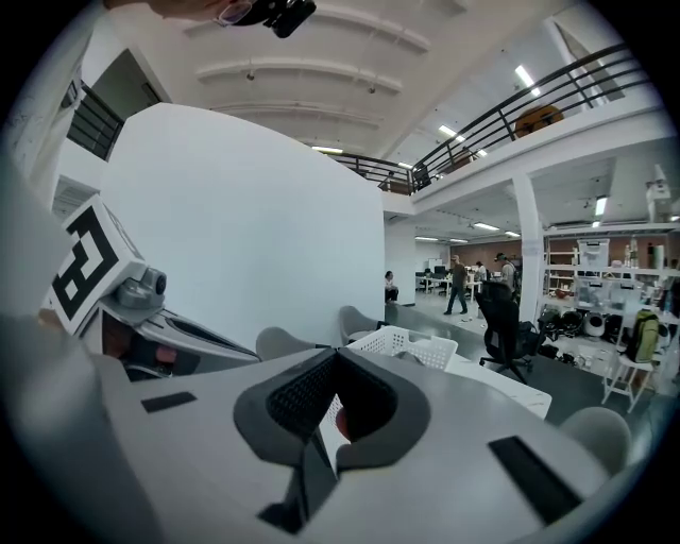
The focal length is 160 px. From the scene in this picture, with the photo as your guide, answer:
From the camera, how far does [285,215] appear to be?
1244 mm

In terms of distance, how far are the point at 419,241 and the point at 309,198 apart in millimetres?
5097

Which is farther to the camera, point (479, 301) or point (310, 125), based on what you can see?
point (310, 125)

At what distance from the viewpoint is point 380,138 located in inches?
184.72

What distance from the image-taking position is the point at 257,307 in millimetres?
1152

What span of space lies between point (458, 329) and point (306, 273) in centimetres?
291.6

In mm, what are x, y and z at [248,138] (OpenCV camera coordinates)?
(-827, -1206, 1086)

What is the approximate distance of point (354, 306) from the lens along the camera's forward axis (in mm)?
1554

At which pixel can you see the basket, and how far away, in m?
(397, 343), 0.540 m

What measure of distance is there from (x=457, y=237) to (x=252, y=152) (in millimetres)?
6185

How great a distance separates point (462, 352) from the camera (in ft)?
5.672

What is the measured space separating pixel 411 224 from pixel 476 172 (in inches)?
114.41

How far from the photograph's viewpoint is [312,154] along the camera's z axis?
138.5cm

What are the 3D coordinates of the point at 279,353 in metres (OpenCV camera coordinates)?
(-0.366, 0.502, 0.892)

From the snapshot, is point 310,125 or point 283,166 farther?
point 310,125

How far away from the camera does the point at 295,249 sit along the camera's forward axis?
1.294 meters

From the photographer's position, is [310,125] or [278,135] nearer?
[278,135]

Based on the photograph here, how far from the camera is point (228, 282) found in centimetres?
104.0
